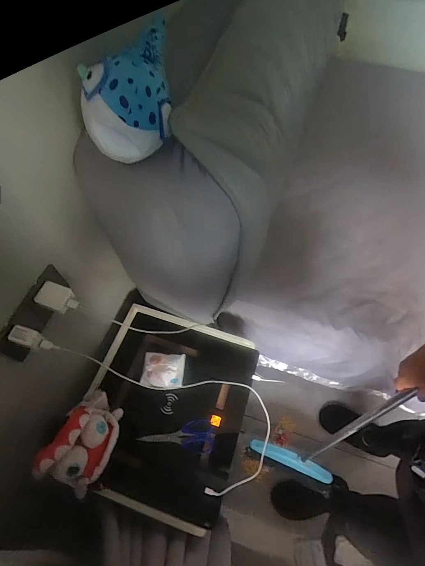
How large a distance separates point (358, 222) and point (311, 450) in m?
0.910

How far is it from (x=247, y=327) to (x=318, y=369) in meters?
0.302

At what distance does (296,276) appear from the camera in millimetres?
1137

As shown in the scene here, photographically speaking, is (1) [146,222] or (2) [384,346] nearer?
(1) [146,222]

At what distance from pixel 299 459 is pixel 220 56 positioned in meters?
1.092

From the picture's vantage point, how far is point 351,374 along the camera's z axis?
997 millimetres

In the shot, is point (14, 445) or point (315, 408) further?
point (315, 408)

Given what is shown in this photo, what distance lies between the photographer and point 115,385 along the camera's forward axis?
76.0 centimetres

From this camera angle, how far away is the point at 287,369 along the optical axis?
1.158 metres

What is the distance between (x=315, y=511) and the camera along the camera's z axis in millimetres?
964

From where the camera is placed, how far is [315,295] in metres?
0.998

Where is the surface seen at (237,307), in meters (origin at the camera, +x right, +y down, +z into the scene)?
(0.078, 0.075, 0.942)

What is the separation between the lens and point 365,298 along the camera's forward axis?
1001mm

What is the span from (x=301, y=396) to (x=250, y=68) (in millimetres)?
1081

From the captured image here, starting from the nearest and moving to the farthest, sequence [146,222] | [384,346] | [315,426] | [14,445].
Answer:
[146,222] → [14,445] → [384,346] → [315,426]

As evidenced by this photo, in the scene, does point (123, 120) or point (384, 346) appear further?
point (384, 346)

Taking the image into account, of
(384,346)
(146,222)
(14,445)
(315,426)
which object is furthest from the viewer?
(315,426)

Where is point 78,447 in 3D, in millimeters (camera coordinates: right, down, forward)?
(-252, 309, 568)

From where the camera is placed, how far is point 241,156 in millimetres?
471

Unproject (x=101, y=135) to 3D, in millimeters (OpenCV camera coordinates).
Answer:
(-155, -206, 422)

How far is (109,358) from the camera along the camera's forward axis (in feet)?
2.547

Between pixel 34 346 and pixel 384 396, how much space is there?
114.8 cm

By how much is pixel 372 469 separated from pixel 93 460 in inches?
37.34
